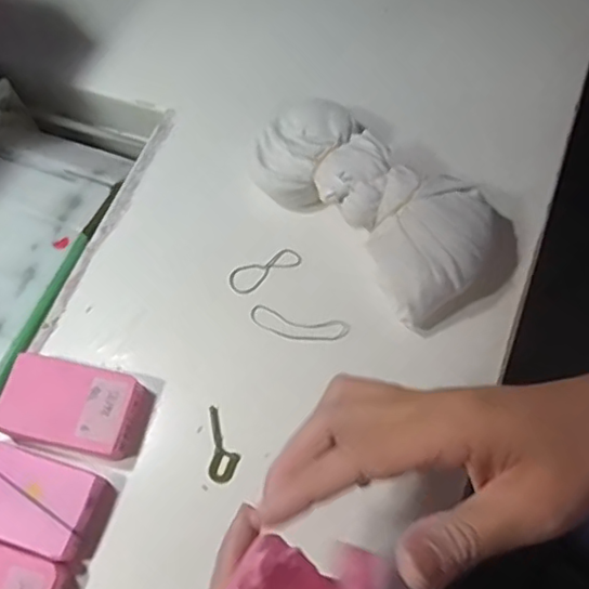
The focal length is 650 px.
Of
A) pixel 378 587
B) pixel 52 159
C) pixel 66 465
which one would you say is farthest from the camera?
pixel 52 159

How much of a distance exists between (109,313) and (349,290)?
14.3 centimetres

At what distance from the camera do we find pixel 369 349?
371 millimetres

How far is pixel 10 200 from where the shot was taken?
418 mm

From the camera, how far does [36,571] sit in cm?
31.4

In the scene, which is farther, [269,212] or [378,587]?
[269,212]

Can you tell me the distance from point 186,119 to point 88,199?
0.288 ft

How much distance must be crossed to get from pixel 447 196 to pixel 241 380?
15.3 cm

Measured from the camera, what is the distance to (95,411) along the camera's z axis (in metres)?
0.345

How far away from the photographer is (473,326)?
372mm

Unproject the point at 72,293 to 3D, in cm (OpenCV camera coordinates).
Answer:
(-13.5, 0.0, 39.7)

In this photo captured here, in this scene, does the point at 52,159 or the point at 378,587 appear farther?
the point at 52,159

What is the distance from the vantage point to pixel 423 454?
0.234m

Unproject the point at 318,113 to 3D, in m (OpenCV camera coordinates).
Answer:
(0.015, -0.110, 0.399)

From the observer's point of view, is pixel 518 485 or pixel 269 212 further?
pixel 269 212

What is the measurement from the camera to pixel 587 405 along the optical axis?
0.249m

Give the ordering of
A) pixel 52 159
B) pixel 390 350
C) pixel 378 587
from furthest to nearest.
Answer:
pixel 52 159
pixel 390 350
pixel 378 587

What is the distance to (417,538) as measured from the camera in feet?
0.724

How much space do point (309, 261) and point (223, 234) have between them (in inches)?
2.23

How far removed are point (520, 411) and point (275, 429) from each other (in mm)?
150

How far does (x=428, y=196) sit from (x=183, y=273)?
0.495 ft

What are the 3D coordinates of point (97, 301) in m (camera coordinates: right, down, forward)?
(-0.118, 0.005, 0.392)

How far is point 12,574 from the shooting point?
31.4 centimetres
